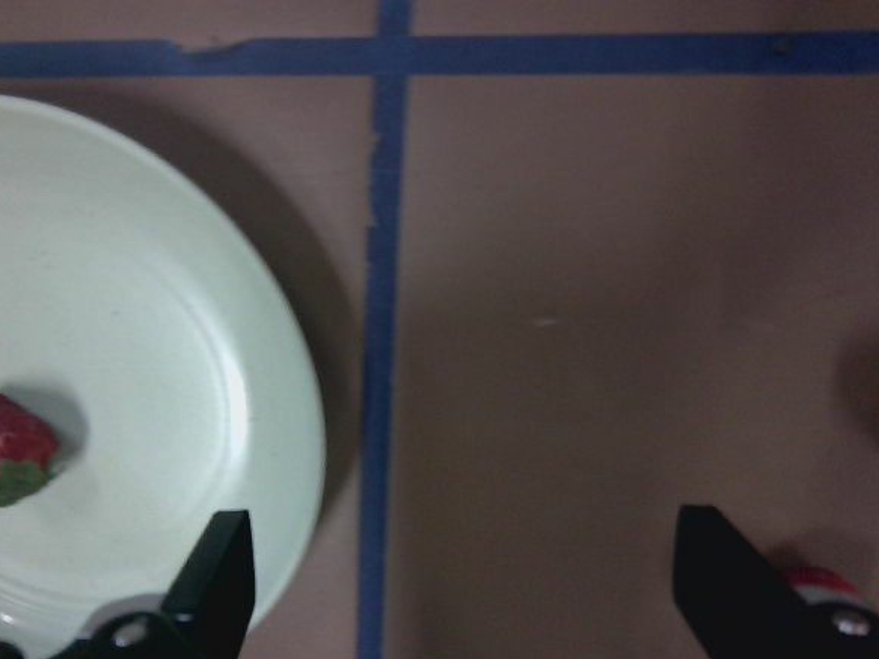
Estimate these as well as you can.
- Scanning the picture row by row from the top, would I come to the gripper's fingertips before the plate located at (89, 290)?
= no
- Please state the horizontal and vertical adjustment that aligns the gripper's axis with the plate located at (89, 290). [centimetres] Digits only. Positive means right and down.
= (-11.5, -4.6)
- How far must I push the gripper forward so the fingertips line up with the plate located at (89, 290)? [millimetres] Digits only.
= 73
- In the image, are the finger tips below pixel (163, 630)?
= no
